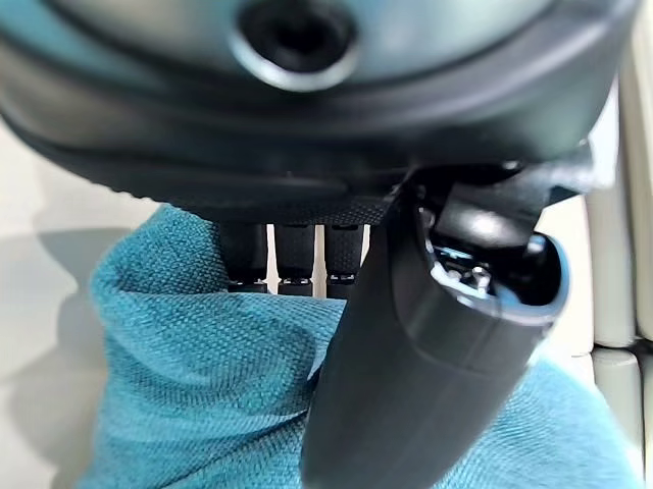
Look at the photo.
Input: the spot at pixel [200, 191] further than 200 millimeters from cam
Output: no
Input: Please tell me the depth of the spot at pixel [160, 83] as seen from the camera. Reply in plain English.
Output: Around 45 millimeters.
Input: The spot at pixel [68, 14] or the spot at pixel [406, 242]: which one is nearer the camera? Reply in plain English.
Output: The spot at pixel [68, 14] is closest.
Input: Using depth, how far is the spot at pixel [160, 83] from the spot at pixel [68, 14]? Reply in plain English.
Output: Around 12 millimeters, point to point.
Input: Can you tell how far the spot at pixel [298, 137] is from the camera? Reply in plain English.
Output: Its depth is about 53 millimeters.
